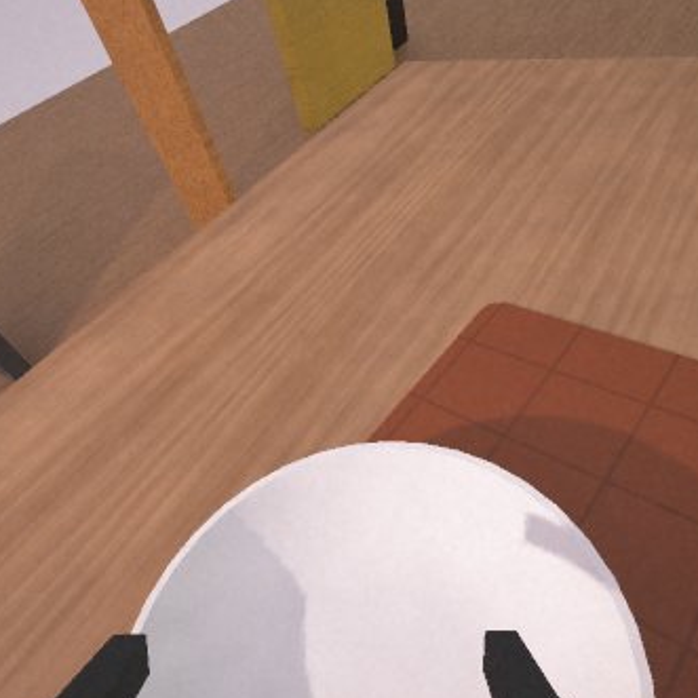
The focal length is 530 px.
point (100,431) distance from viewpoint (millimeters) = 286
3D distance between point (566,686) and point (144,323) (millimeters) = 307
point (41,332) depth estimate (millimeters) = 1944
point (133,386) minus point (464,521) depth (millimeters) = 126
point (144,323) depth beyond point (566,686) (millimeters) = 212
